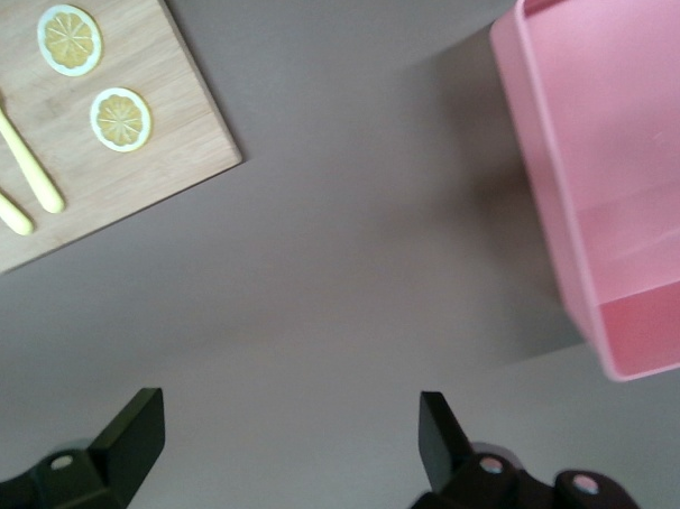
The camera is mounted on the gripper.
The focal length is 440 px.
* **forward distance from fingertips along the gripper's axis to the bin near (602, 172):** 252 mm.
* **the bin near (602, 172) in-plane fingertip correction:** Right 275 mm, up 97 mm.
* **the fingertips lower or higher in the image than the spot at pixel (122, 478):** Higher.
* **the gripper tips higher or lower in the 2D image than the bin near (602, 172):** Lower.
